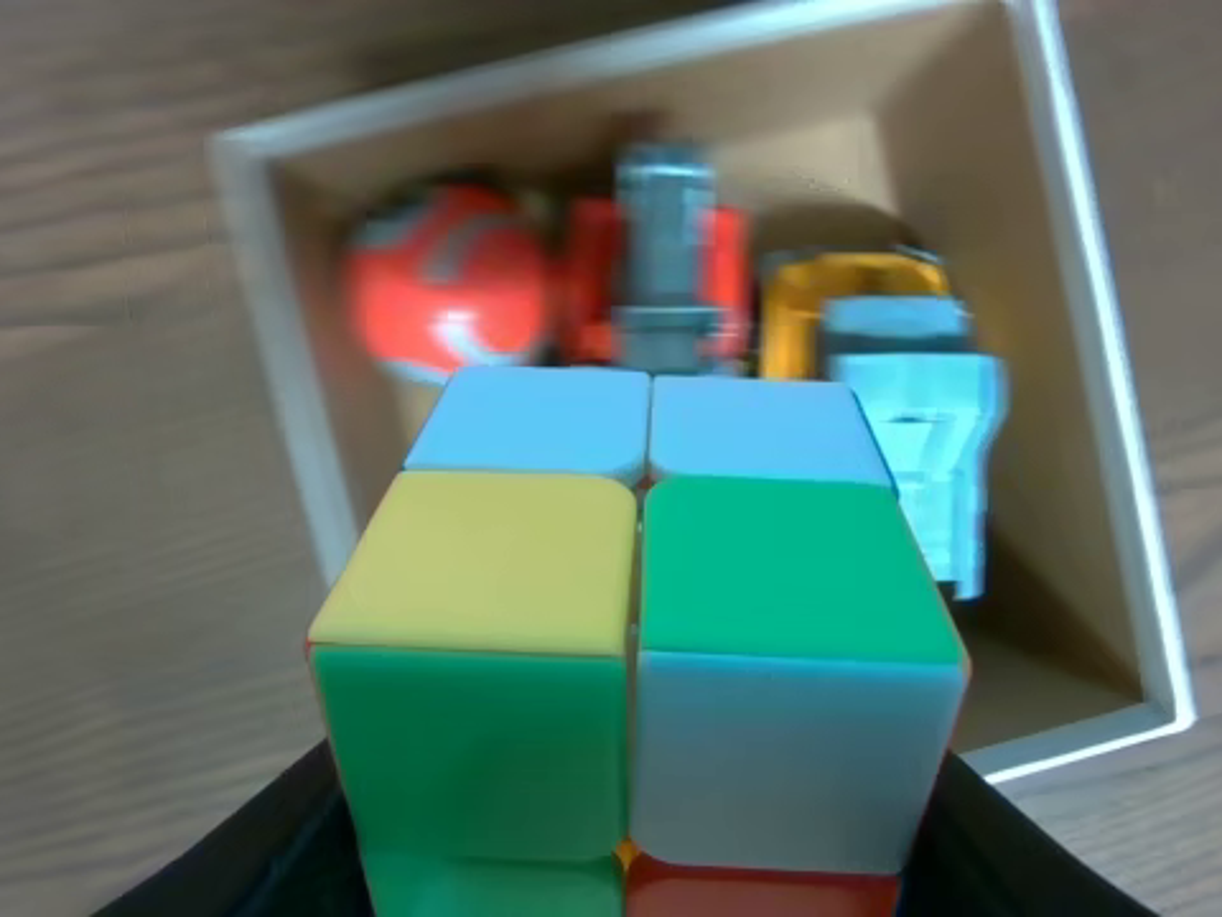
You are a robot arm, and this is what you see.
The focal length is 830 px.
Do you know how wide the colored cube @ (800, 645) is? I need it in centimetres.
2.4 centimetres
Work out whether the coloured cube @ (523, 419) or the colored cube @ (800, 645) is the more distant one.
The coloured cube
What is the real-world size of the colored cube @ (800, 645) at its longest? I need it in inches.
1.3 inches
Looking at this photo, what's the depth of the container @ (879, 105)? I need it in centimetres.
27.5 centimetres
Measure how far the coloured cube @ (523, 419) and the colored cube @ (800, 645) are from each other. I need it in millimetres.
41 millimetres
